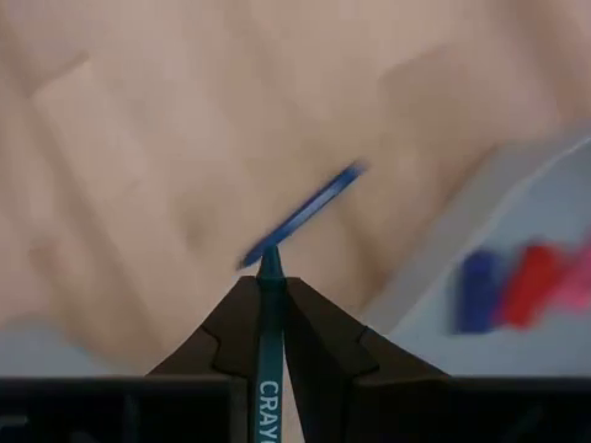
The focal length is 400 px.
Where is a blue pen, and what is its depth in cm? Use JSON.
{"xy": [303, 215], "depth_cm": 23.1}
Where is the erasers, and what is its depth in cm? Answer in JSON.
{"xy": [537, 282], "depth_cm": 22.3}
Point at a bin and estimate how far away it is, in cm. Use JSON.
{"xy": [575, 185], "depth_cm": 21.7}
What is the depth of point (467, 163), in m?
0.222
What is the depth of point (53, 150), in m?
0.235
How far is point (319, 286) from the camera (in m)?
0.236
